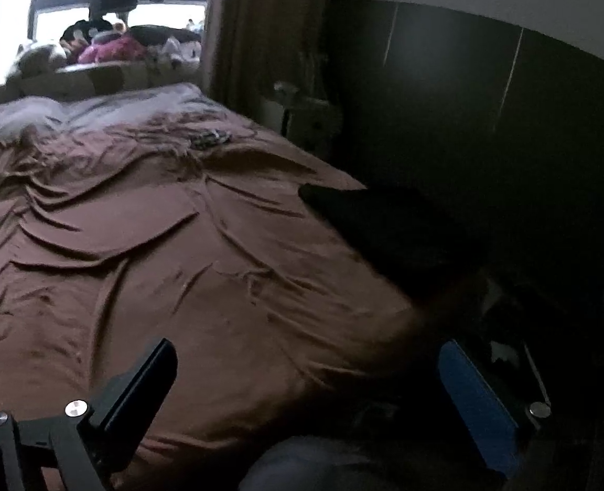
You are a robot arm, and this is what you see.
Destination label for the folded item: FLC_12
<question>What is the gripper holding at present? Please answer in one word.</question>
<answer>Nothing</answer>
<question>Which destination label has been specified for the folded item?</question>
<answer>The specified destination label is FLC_12.</answer>
<question>Looking at this photo, would you say the bed at <120, 260> is nearer to the camera than the spot at pixel <247, 96>? Write 1 for yes and 0 for no.</question>
<answer>1</answer>
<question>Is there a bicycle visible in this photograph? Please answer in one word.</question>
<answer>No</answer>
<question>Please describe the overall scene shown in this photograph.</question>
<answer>The photograph shows a dimly lit bedroom with a bed covered by a wrinkled, brownish-pink sheet. A dark item lies along the right edge of the bed, and a collection of plush toys is gathered near a bright window at the back. The two jaws of a gripper are visible at the bottom of the view.</answer>
